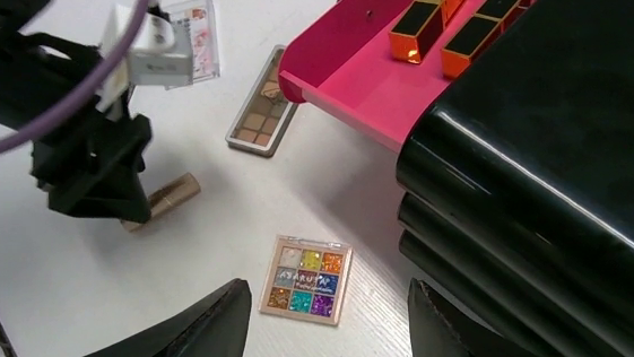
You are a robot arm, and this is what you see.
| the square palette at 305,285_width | 7.0 cm |
